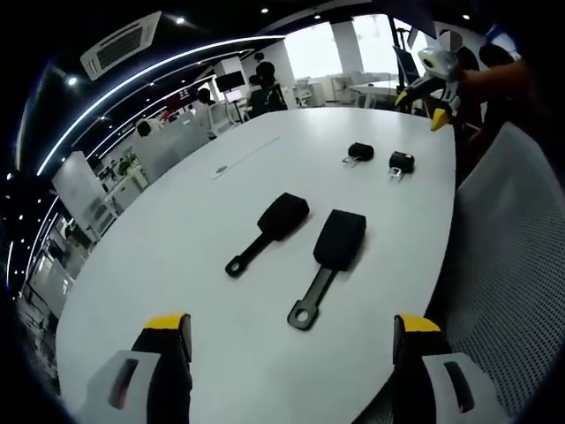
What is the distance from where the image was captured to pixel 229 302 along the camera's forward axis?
22.4 centimetres

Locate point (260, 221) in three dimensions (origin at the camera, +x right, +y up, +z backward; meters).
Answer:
(-0.046, 0.006, -0.283)

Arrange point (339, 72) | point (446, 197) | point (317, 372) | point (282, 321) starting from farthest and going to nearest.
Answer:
1. point (339, 72)
2. point (446, 197)
3. point (282, 321)
4. point (317, 372)

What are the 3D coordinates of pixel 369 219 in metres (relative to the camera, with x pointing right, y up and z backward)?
(0.115, 0.008, -0.258)

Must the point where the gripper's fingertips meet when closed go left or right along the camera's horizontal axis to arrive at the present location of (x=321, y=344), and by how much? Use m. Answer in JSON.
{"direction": "right", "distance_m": 0.028}

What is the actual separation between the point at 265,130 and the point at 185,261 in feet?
2.093

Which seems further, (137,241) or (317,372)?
(137,241)

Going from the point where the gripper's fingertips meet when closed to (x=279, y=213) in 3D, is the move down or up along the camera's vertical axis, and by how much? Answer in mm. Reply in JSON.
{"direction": "up", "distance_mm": 76}

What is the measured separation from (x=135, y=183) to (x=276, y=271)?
2.207m

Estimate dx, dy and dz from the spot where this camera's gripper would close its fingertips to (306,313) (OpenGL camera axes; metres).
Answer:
(0.014, -0.039, -0.077)

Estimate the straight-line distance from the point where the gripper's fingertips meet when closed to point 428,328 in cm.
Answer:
8.4

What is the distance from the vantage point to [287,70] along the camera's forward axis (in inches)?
145.27

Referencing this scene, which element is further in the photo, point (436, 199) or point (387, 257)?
point (436, 199)

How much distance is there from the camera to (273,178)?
1.320 ft

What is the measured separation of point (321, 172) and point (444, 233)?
0.260m

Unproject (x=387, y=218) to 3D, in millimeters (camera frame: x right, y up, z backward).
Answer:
(143, 10, -250)

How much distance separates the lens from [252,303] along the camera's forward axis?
216 mm

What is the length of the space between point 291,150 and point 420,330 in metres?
0.498

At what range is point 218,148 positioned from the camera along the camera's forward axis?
72.8 cm

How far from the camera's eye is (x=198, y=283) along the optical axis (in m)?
0.257

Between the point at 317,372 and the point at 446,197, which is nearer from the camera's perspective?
the point at 317,372

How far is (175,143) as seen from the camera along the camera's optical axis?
0.914m

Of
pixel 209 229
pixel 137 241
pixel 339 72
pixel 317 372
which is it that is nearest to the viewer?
pixel 317 372

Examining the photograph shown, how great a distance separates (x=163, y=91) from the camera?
11.324 feet

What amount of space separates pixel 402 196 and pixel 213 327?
0.345 metres

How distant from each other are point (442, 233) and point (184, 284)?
407 mm

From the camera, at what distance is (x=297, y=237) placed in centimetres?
27.2
